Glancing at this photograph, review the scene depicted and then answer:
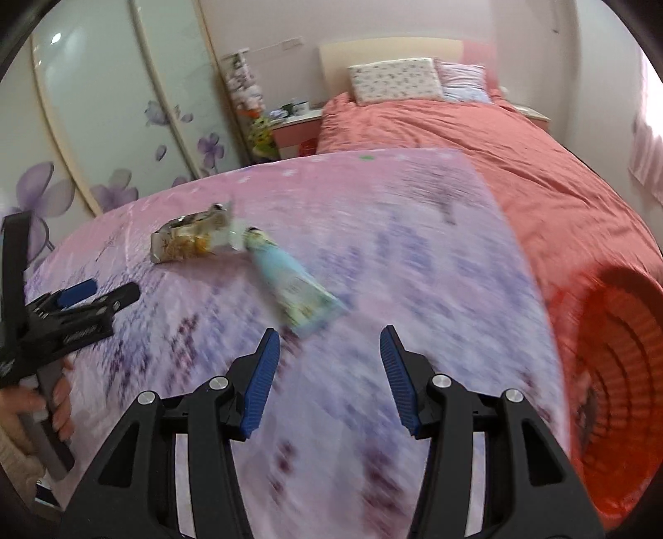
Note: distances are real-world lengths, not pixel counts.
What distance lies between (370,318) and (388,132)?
3.913 feet

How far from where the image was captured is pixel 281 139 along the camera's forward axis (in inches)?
70.30

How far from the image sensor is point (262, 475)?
0.346 feet

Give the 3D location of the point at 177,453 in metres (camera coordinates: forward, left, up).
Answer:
(0.114, 0.102, -0.121)

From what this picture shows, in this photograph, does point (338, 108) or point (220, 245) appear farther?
point (338, 108)

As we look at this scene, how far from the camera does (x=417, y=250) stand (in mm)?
198

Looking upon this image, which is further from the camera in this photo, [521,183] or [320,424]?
[521,183]

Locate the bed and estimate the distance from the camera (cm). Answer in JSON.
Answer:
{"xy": [518, 137], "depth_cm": 94.9}

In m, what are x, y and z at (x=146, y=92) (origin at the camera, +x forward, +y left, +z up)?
(0.920, 1.080, 1.038)

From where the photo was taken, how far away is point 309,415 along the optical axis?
129mm

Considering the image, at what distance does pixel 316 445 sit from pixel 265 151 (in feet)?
7.469

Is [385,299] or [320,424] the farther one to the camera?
[385,299]

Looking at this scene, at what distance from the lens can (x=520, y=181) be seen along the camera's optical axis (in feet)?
2.236

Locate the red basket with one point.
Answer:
[613,373]

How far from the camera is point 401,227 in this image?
8.64 inches

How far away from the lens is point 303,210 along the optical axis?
26.6cm

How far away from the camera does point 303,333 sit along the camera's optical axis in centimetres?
16.7

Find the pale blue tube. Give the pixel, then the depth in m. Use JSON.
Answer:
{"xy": [290, 278], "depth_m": 0.181}

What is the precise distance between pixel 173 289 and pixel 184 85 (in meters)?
1.848

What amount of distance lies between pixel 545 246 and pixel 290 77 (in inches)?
84.53
